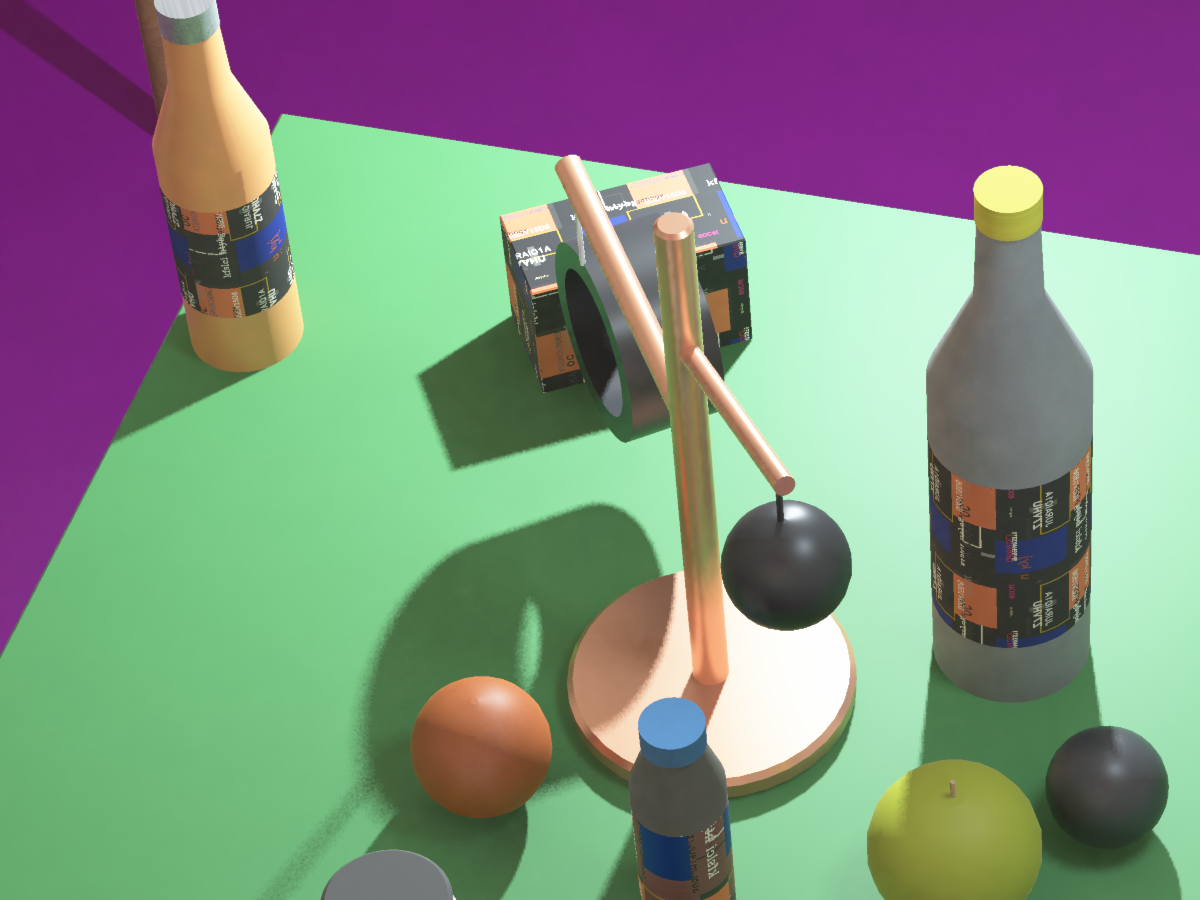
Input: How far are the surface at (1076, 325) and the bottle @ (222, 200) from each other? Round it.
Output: 0.4 metres
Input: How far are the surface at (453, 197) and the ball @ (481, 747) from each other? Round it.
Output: 0.4 metres
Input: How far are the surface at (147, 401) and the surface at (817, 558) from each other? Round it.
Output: 0.5 metres
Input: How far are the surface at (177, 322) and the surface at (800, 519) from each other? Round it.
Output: 0.6 metres
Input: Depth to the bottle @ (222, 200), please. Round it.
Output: 2.2 metres
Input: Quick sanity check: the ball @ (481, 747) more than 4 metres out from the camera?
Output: No
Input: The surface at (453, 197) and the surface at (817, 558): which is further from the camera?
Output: The surface at (453, 197)
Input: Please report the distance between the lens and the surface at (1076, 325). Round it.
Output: 2.2 metres
